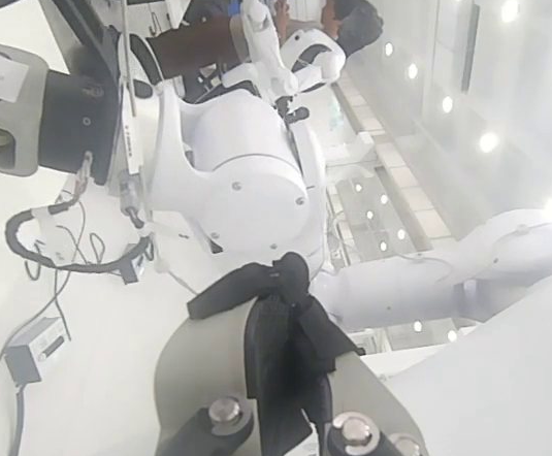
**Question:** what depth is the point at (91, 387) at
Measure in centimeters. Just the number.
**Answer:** 179.0

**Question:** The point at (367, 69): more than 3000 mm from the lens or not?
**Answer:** Yes.

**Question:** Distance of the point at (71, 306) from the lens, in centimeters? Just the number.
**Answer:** 184.5

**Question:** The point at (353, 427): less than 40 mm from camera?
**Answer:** No.

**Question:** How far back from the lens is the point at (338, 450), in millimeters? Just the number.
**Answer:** 79

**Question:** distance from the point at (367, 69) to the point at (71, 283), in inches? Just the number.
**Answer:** 241.0

